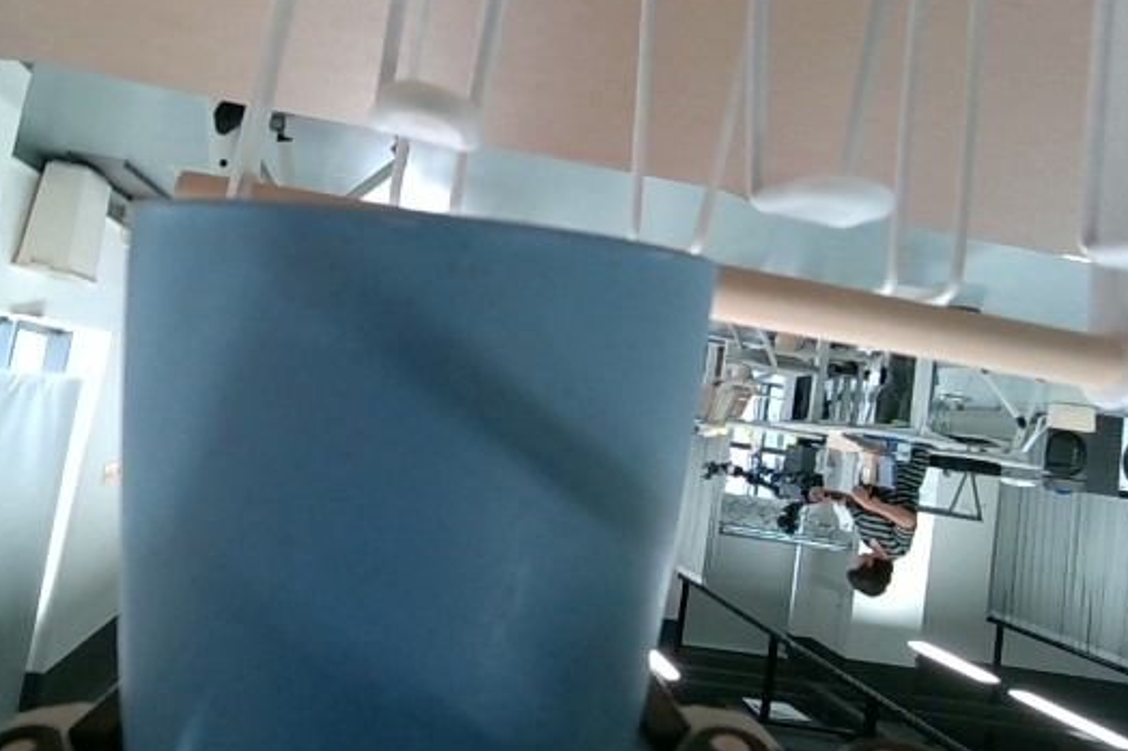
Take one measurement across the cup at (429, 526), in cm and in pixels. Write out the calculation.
Real size ≈ 6.5 cm
Edge pixels: (122, 512), (674, 538)
Apparent size = √((674 − 122)² + (538 − 512)²) = 553 px
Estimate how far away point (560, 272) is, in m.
0.08
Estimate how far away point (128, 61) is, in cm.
57.6
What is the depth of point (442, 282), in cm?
7.9
